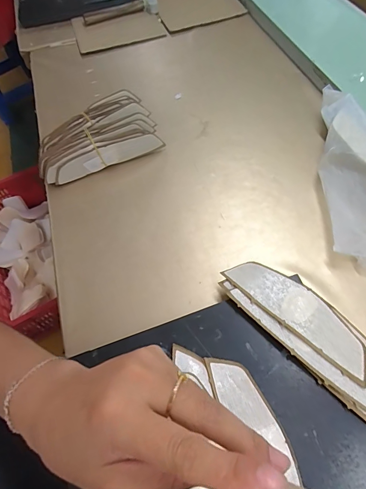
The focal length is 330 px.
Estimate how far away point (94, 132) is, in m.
0.529
